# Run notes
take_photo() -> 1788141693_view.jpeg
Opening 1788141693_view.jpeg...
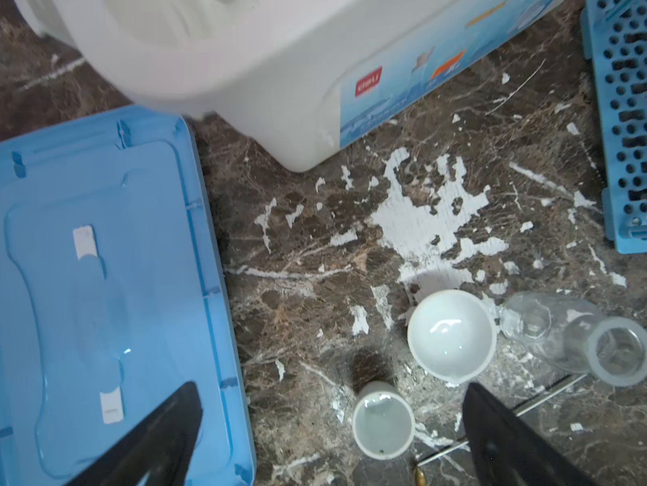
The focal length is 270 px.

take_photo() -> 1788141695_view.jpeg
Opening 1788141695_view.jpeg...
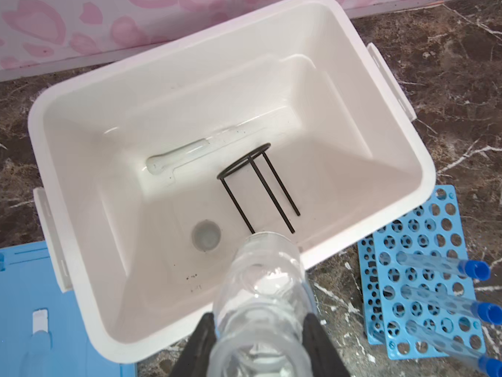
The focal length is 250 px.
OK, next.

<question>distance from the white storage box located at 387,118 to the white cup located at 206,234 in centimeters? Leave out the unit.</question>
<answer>24.9</answer>
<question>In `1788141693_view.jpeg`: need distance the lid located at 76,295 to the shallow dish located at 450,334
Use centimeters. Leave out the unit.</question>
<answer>32.8</answer>
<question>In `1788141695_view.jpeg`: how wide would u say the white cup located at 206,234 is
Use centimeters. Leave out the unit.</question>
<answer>3.9</answer>
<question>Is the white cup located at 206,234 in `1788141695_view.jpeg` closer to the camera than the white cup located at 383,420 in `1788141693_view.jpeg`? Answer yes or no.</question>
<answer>no</answer>
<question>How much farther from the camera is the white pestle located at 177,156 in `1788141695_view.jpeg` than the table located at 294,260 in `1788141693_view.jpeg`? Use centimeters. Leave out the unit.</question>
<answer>15.1</answer>
